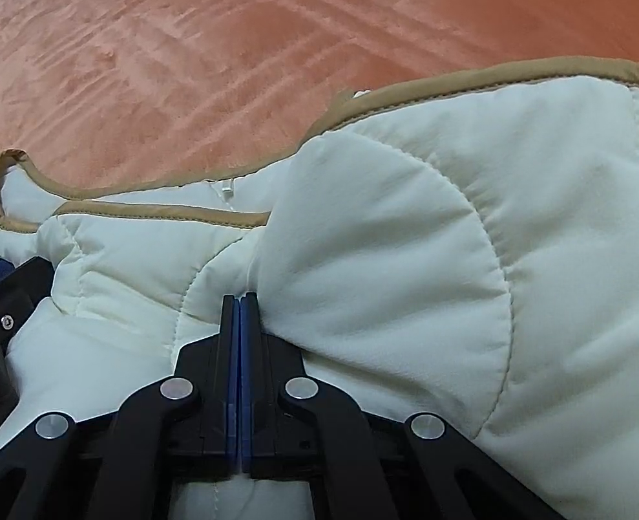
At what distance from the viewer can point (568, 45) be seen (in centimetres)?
15.4

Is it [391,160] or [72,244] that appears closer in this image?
[391,160]

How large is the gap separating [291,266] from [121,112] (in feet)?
0.436

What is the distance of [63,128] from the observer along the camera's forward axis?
0.171 m

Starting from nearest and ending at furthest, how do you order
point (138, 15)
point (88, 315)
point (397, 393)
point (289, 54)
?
point (397, 393) < point (88, 315) < point (289, 54) < point (138, 15)

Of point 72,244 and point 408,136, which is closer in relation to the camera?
point 408,136

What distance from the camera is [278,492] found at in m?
0.071

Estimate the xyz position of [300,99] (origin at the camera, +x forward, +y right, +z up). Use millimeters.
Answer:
(155, -6, 65)

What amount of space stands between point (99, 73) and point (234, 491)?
22.6cm

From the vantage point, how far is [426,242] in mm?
85

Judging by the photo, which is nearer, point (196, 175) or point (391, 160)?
point (391, 160)

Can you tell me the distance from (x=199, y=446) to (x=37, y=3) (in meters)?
0.478

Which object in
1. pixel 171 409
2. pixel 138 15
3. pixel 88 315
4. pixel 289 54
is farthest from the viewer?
pixel 138 15

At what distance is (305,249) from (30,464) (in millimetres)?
77

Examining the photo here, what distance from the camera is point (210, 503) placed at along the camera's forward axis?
0.225ft

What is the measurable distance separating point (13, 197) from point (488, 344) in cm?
19.7

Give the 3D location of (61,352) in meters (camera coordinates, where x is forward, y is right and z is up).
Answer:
(0.101, -0.076, -0.031)

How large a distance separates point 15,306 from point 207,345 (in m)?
0.077

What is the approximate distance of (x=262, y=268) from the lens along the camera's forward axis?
110mm

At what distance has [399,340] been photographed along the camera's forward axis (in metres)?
0.089

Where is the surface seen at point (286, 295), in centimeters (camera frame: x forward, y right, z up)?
(10.4, -0.8, -0.9)

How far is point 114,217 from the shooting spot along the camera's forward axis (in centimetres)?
12.6

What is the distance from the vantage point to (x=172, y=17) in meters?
0.207
